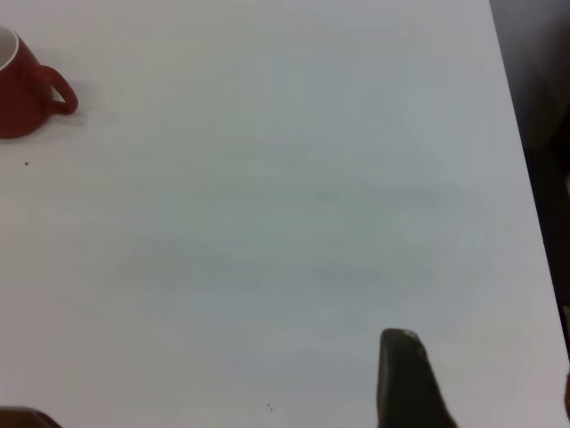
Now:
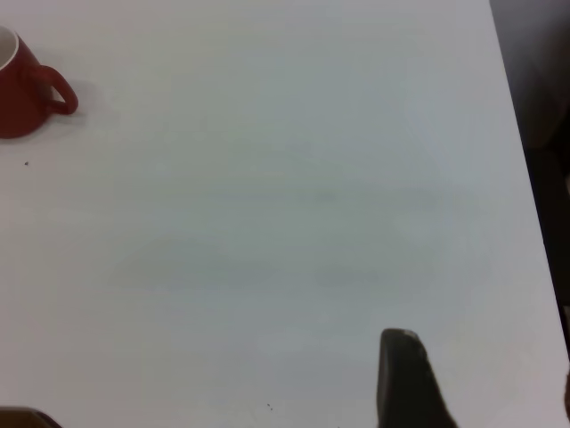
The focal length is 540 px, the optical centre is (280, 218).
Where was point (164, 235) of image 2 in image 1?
[164, 235]
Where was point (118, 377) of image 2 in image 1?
[117, 377]
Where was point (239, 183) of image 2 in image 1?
[238, 183]
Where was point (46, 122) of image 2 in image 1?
[46, 122]
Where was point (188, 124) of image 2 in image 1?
[188, 124]
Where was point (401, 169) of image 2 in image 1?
[400, 170]
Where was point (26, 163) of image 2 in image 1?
[26, 163]
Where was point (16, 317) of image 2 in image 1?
[16, 317]
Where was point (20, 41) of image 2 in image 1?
[20, 41]
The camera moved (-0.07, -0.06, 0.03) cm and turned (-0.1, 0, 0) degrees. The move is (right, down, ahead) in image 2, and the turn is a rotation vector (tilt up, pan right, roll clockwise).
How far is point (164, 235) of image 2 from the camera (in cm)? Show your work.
Match in image 1: (164, 235)
Lens distortion: small
Corrected for the turn = (164, 235) rotated by (0.1, 0, 0) degrees = (164, 234)
Shift in y = 234 − 235 = -1 px, too small to triangulate
Estimated depth ≈ 53.5 cm
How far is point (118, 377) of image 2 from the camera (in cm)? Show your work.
Match in image 1: (117, 377)
Lens distortion: small
Corrected for the turn = (117, 377) rotated by (0.1, 0, 0) degrees = (117, 376)
Shift in x = 117 − 118 = -1 px, too small to triangulate
Estimated depth ≈ 46.9 cm
